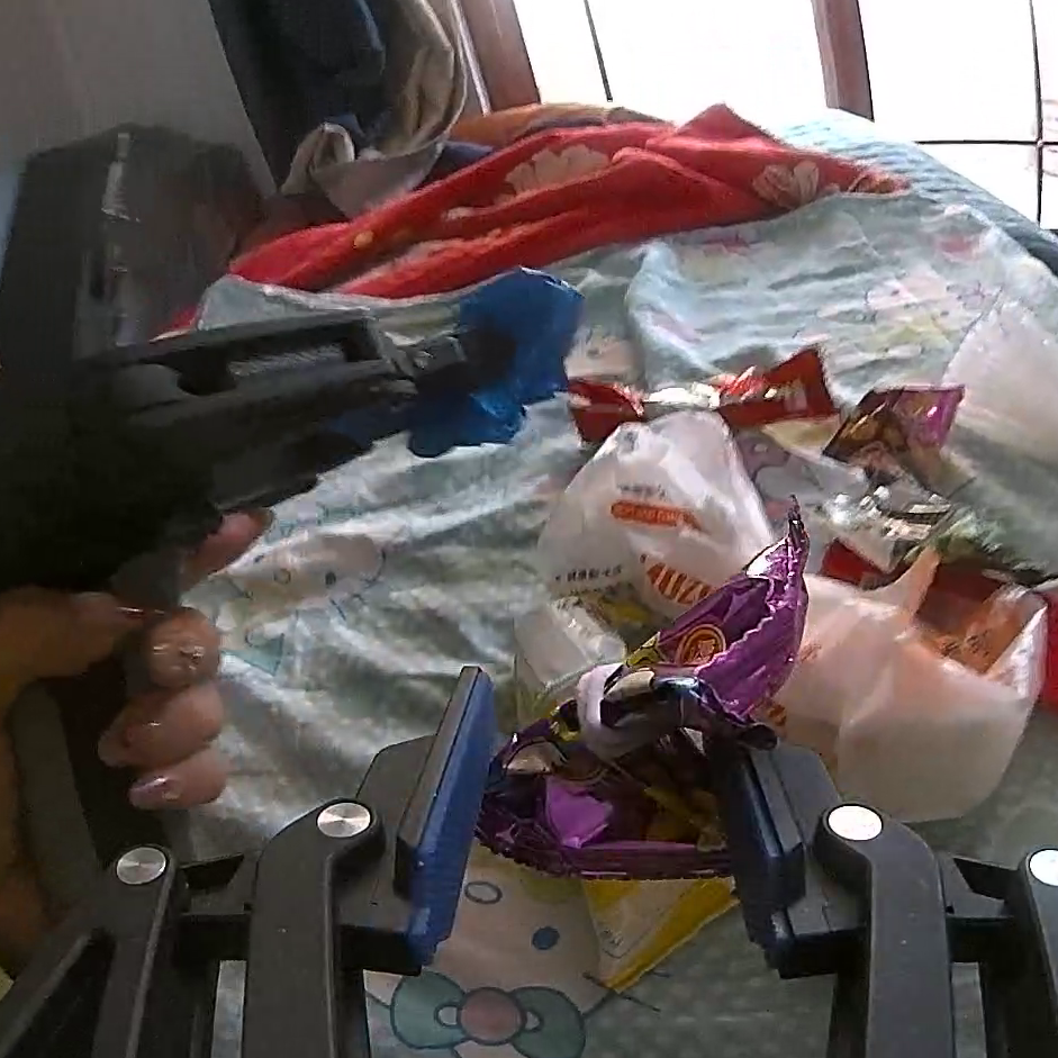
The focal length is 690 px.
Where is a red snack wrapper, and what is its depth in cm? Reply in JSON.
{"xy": [787, 392], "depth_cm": 27.2}
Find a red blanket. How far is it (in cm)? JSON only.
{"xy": [557, 195], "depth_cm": 51.9}
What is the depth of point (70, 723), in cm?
11.6
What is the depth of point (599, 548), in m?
0.215
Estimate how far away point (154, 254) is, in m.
1.139
